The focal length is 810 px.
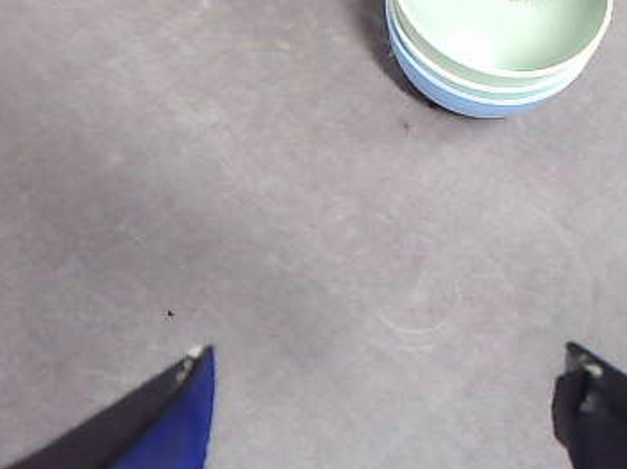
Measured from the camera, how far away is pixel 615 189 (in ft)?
1.735

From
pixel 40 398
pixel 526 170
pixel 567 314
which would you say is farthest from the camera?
pixel 526 170

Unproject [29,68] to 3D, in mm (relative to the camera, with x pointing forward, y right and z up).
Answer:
(541, -182, 107)

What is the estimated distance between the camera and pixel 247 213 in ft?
1.668

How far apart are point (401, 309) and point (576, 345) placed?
4.32 inches

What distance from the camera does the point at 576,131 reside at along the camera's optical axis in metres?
0.544

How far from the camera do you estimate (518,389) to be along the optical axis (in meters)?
0.475

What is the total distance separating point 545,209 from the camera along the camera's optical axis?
0.520m

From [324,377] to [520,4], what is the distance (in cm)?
28.3

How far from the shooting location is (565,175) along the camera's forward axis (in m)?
0.530

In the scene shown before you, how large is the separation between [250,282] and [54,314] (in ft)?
0.363

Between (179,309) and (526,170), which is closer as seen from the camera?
(179,309)

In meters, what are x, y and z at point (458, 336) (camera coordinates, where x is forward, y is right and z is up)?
(0.485, 0.087, -0.062)

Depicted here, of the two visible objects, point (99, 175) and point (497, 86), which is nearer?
point (497, 86)

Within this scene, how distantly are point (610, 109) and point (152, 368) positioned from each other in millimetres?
349

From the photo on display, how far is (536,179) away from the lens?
528 millimetres

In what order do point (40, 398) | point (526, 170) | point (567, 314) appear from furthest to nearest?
point (526, 170) > point (567, 314) > point (40, 398)

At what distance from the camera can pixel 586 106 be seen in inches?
21.75

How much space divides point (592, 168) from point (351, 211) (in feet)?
0.554

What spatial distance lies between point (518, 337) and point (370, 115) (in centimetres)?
17.6

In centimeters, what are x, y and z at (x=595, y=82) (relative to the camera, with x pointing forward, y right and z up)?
(56.0, 20.1, 10.8)

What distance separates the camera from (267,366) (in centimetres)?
47.3
